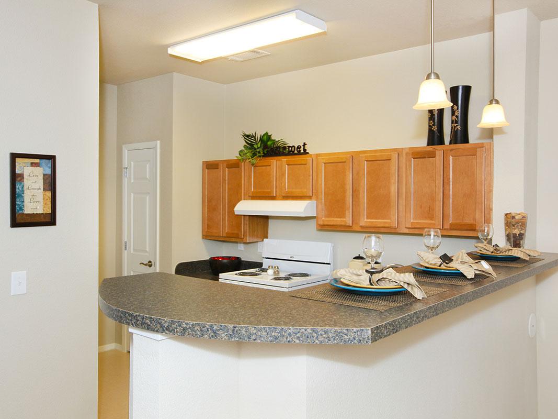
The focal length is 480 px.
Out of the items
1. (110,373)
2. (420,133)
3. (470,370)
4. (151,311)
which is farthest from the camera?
(110,373)

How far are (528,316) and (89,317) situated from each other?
2.91 meters

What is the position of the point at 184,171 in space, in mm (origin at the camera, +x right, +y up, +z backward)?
(-955, 390, -4835)

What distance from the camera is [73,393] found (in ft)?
9.55

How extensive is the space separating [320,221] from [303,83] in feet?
4.70

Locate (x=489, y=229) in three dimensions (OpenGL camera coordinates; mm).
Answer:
(1266, -121, -2856)

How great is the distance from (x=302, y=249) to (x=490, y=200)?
1.73 m

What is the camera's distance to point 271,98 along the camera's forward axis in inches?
192

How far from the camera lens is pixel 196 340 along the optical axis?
1566 mm

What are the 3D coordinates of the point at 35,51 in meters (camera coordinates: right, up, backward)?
(-1.40, 0.91, -2.75)

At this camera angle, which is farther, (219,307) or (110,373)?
(110,373)

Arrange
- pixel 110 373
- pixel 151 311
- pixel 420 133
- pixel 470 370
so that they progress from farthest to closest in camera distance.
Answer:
1. pixel 110 373
2. pixel 420 133
3. pixel 470 370
4. pixel 151 311

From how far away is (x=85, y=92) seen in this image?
3.00 m

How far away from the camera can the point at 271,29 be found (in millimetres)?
3295

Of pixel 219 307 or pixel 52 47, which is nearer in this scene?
pixel 219 307

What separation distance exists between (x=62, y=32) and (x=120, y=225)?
274cm

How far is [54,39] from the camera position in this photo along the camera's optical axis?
9.30 ft

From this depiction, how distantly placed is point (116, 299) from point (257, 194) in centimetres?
292

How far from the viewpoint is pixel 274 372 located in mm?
1568

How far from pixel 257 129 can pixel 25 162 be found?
264cm

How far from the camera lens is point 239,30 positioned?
335 cm

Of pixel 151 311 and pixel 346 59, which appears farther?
pixel 346 59

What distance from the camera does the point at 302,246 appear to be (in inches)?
171
